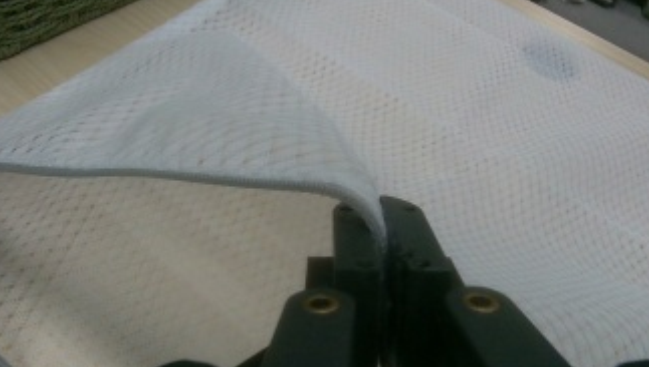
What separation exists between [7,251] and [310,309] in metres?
0.18

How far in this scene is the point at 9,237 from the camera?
195 mm

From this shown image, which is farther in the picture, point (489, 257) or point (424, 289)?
point (489, 257)

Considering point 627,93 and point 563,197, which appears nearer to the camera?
point 563,197

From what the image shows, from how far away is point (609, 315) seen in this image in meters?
0.21

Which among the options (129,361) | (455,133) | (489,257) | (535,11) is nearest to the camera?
(129,361)

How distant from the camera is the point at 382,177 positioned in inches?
9.85

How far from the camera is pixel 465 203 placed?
248 mm

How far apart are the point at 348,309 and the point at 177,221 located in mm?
165

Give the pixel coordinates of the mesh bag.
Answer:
(553,153)

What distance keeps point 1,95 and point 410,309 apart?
0.27 meters

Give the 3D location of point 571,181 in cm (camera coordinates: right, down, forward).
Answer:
(15.5, -0.1, 27.0)

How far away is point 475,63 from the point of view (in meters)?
0.33

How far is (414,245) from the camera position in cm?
8.4

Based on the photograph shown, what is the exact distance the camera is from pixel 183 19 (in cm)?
30.7

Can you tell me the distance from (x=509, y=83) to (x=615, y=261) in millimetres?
147

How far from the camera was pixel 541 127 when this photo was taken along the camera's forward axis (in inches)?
11.72

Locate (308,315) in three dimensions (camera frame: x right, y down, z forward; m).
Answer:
(-0.002, 0.020, 0.067)
